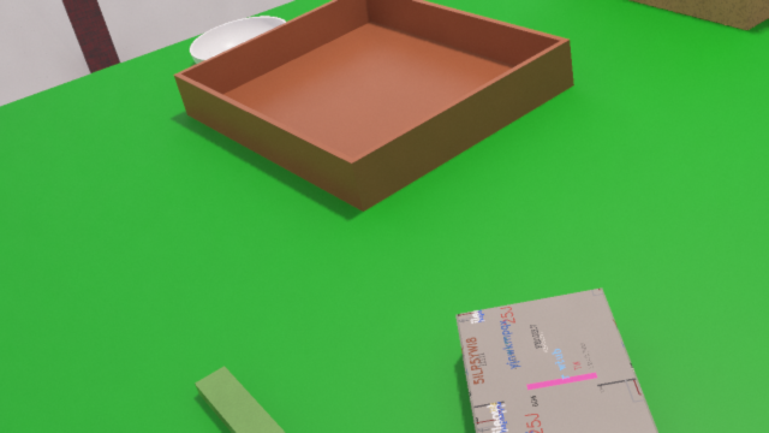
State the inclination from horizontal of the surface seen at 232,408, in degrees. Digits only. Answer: 0
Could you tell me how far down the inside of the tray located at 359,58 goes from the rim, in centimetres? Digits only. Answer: 2.5
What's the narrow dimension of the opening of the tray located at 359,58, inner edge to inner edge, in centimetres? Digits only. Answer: 14.9
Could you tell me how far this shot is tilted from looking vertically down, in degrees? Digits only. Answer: 57
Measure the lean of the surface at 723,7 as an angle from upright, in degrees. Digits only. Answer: 0
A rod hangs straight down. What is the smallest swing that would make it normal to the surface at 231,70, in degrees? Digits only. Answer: 90
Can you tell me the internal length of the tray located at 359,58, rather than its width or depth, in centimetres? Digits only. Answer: 18.4
